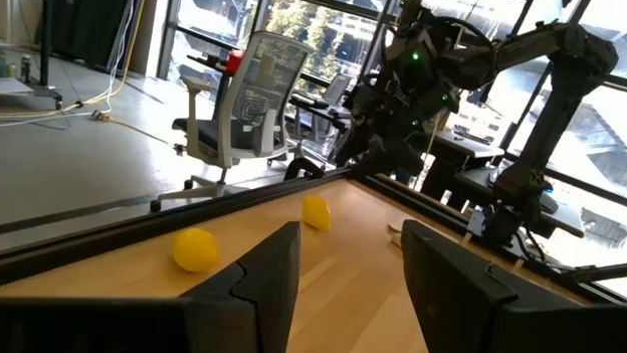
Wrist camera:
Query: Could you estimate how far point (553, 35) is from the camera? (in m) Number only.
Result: 0.529
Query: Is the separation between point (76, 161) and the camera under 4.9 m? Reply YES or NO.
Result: YES
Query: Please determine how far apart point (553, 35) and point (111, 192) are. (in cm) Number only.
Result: 216.1
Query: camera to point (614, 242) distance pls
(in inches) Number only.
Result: 99.1
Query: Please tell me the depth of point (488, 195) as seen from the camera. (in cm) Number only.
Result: 93.4
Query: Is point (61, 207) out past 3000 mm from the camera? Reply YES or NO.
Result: NO
